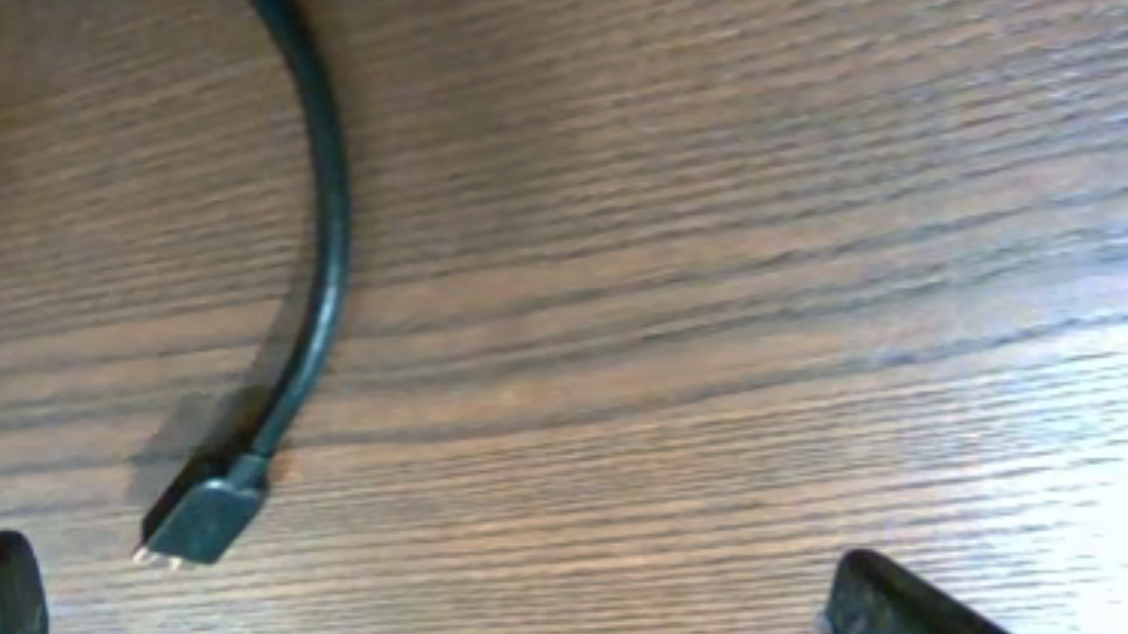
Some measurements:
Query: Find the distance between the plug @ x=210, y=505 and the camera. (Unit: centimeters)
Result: 17.9
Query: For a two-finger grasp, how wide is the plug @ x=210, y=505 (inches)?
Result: 0.6
